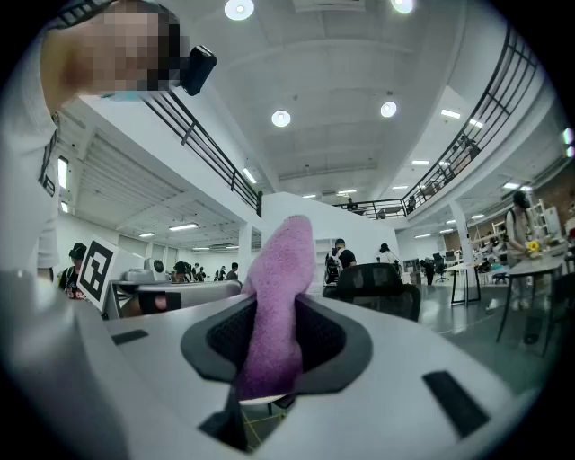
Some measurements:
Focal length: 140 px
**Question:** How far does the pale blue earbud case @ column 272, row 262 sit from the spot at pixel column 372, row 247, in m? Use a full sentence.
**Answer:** I can't see the pale blue earbud case here.

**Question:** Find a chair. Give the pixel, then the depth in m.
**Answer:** column 376, row 283, 0.52 m

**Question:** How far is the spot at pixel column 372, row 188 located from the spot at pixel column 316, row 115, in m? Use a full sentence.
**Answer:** In the real scene, the spot at pixel column 372, row 188 and the spot at pixel column 316, row 115 are separated by 4.81 m, point to point.

